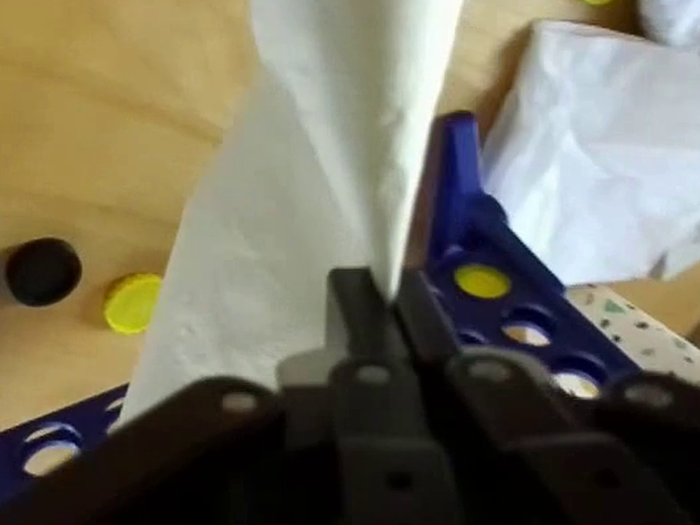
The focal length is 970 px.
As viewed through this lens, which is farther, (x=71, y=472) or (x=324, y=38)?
(x=324, y=38)

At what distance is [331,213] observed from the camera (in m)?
0.17

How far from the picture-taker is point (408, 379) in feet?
0.42

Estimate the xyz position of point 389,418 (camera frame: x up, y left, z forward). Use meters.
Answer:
(-0.019, -0.004, 0.120)

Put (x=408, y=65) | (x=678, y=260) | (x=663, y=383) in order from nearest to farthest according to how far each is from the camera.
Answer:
(x=663, y=383)
(x=408, y=65)
(x=678, y=260)

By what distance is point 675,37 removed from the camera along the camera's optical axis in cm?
49.7

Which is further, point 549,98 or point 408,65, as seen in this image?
point 549,98

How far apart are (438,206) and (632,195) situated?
0.414 feet

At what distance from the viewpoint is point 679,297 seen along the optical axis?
71.2cm

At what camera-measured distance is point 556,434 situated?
0.11 meters

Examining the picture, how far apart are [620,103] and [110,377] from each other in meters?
0.29

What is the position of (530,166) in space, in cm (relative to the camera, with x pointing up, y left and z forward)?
(5.1, -9.2, 52.3)

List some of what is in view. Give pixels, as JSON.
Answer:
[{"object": "tissue", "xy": [307, 154]}]

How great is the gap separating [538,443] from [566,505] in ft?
0.04

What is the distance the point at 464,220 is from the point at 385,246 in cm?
34.6

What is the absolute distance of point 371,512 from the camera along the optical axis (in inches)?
3.75

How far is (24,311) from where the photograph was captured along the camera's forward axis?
1.361ft

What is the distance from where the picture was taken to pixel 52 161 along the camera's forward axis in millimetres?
374
